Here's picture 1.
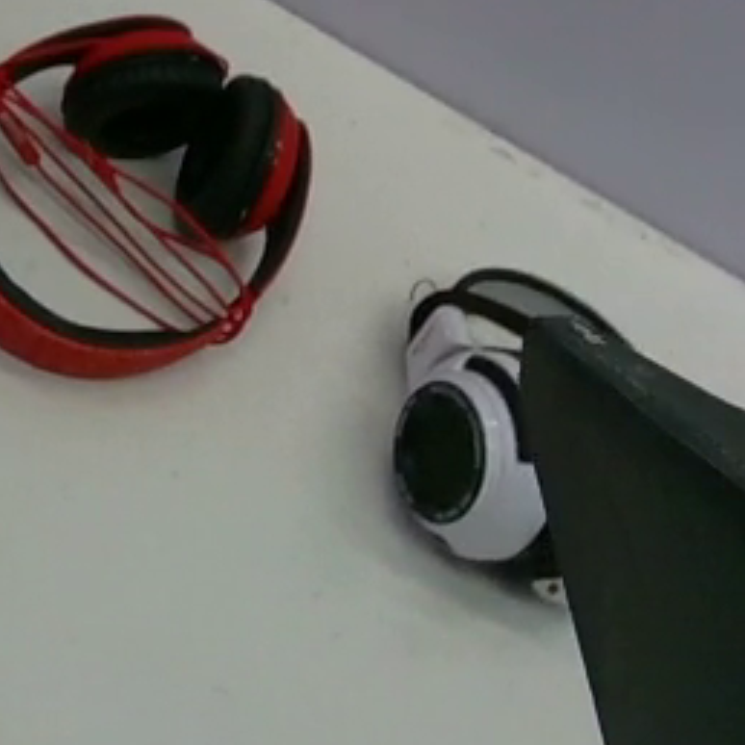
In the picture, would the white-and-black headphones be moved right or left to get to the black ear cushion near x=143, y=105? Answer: Left
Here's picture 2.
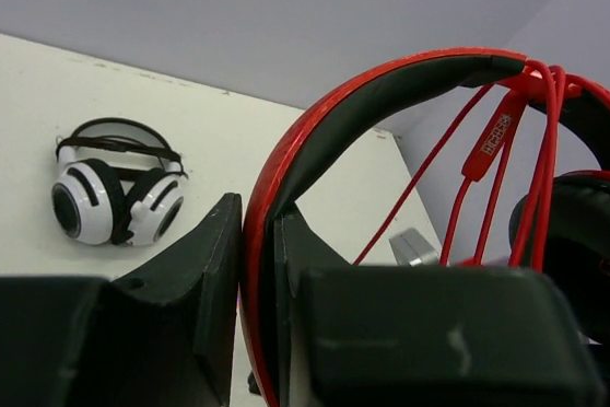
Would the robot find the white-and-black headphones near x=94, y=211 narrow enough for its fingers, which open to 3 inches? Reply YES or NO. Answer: NO
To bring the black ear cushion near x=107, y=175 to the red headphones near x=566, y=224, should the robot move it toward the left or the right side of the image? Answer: Right
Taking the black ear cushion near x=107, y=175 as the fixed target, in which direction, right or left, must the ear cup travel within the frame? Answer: Left
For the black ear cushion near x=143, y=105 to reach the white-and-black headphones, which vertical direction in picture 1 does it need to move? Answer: Down
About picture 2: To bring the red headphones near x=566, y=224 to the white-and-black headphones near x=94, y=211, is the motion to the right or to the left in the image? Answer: Left
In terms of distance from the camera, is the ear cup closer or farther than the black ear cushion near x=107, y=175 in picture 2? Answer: Closer
